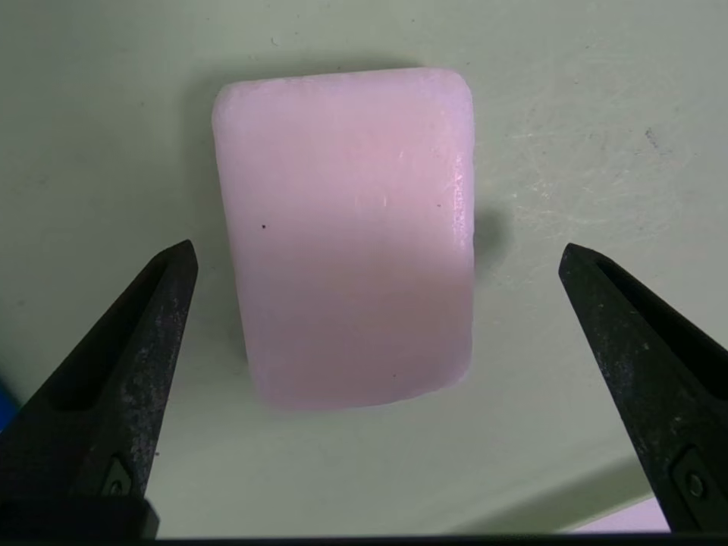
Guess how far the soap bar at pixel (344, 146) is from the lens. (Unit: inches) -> 4 in
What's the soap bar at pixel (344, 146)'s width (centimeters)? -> 6 cm
